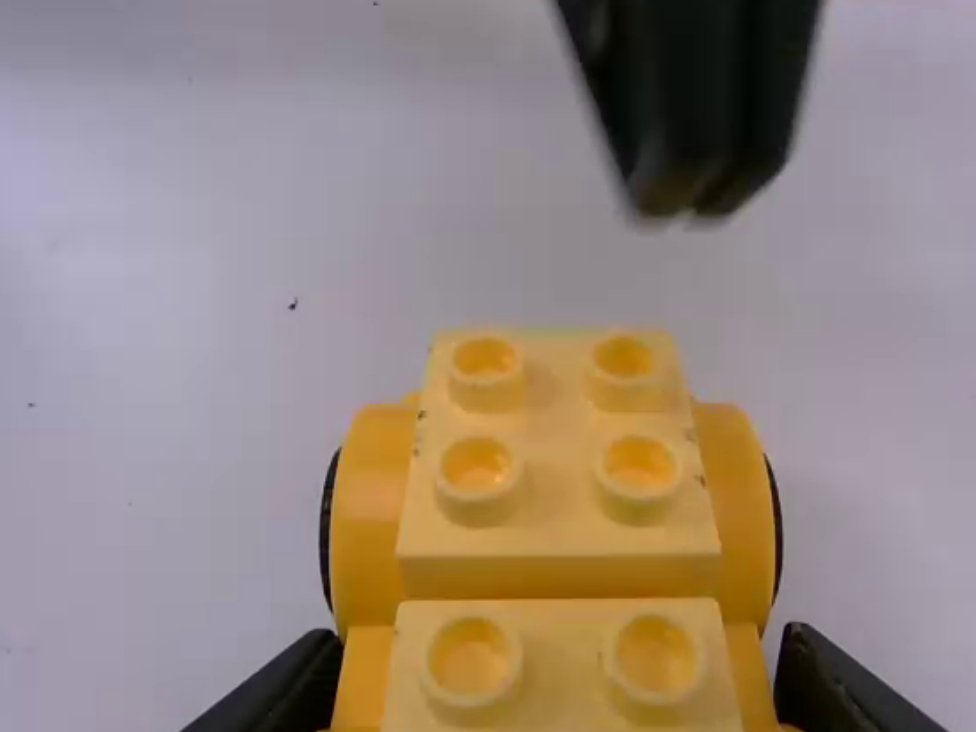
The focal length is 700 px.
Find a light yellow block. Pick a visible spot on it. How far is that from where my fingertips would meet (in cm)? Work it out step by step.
Where the fingertips would meet: pixel (558, 666), depth ≈ 9.5 cm
Light yellow block: pixel (537, 715), depth ≈ 6.1 cm
Ahead = object depth − fingertip depth = 6.1 − 9.5 = -3.4 cm
Right of the fingertips ≈ -0.2 cm
Down from the fingertips ≈ -0.8 cm
Straight-line distance = √(ahead² + right² + down²) = √((-3.4)² + (-0.2)² + (-0.8)²) = 3.5 cm
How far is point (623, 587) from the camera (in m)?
0.07
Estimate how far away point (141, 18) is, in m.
0.25
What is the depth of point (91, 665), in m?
0.10
